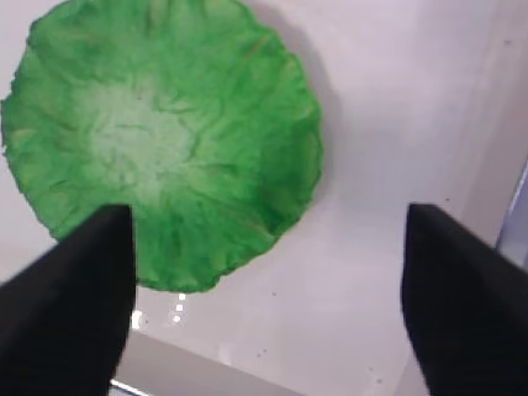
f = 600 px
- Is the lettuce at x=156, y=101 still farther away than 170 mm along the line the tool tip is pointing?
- Nope
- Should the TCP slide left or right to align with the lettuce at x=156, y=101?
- Left
